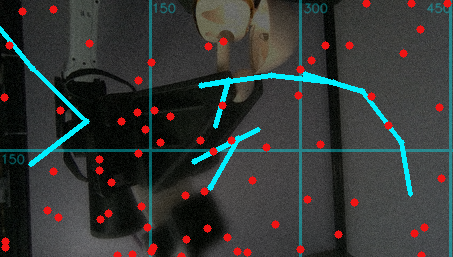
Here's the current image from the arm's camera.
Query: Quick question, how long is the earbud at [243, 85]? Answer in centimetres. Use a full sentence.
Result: The real-world length of the earbud at [243, 85] comes to approximately 1.6 cm.
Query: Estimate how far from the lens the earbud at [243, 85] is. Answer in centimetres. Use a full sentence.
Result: The picture puts the earbud at [243, 85] at a depth of 11.6 cm.
